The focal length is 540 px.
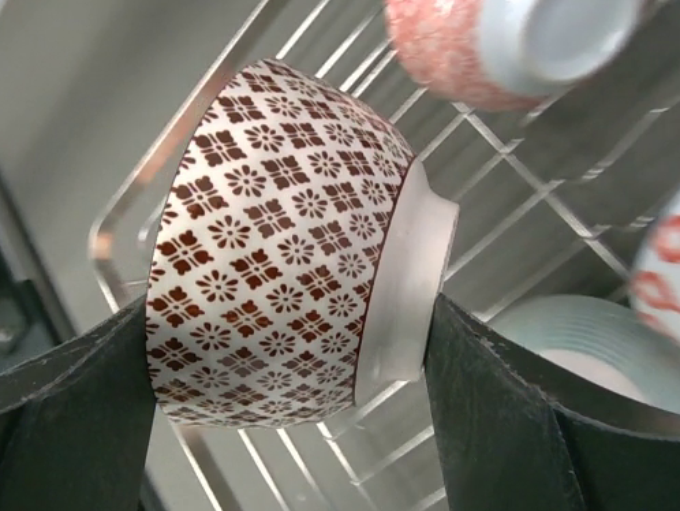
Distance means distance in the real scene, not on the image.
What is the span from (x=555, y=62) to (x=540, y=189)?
10.5cm

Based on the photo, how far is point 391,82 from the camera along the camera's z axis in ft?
1.134

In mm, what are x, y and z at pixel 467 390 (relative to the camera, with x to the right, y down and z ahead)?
(25, 26, 108)

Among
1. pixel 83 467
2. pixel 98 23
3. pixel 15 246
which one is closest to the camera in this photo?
pixel 83 467

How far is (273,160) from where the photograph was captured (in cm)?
11.6

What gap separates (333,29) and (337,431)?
0.275 m

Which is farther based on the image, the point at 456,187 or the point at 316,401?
the point at 456,187

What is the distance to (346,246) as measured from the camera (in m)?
0.118

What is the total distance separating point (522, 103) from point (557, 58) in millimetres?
34

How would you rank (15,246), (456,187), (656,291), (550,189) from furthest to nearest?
(15,246)
(456,187)
(550,189)
(656,291)

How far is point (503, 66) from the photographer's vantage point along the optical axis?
215mm

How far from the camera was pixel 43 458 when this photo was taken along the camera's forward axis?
0.256 feet

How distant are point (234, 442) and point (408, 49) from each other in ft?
1.008

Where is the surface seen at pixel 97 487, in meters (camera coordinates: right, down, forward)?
(-0.045, 0.043, 0.098)

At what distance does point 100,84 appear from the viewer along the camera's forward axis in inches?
19.04

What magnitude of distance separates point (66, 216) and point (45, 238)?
0.039 m

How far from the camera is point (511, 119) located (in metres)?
0.310

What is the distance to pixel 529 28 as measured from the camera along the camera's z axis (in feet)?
0.651

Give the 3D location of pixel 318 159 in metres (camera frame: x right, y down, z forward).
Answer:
(-0.005, -0.022, 0.120)

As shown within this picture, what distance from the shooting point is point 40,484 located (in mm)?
77

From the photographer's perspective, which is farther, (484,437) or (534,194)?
(534,194)

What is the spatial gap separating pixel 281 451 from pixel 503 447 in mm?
322

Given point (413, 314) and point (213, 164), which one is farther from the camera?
point (413, 314)
